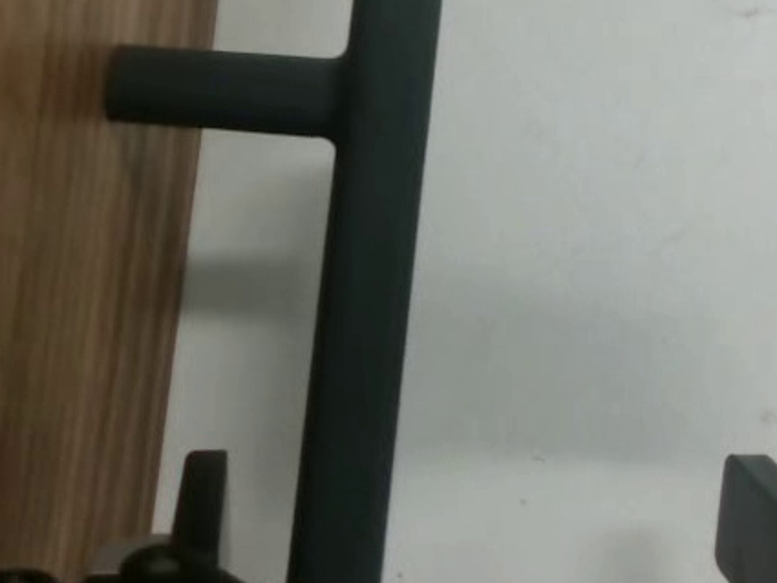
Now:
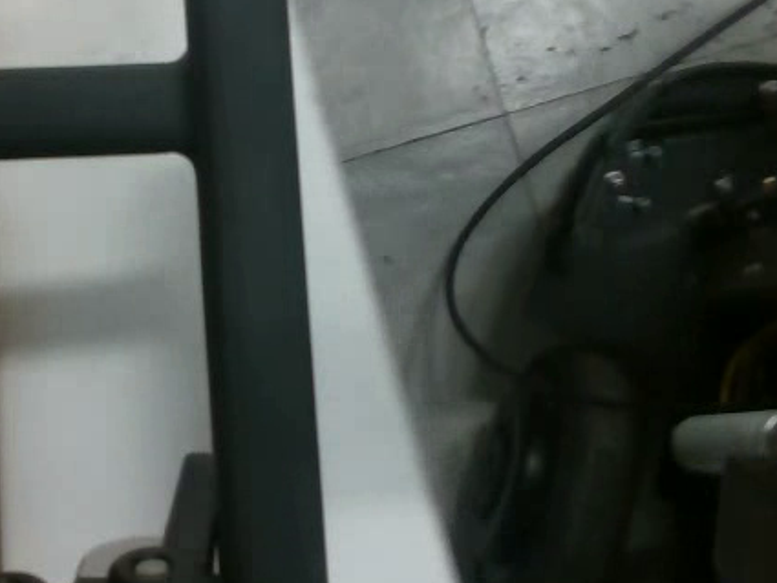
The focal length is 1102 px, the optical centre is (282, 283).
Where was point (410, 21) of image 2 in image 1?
out of view
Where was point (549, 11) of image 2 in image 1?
out of view
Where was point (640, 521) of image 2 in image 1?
out of view
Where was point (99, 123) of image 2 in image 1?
moved
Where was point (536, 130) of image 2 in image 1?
out of view
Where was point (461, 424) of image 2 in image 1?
out of view
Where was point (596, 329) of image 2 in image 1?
out of view
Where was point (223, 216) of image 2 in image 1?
moved
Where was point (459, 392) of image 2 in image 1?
out of view
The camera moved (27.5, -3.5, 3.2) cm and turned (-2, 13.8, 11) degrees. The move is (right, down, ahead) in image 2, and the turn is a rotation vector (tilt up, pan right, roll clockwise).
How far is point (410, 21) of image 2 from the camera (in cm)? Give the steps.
In image 1: out of view, so can't triangulate
Depth ~ 81.7 cm
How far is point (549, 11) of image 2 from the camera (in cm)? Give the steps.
In image 1: out of view, so can't triangulate
Depth ~ 82.5 cm
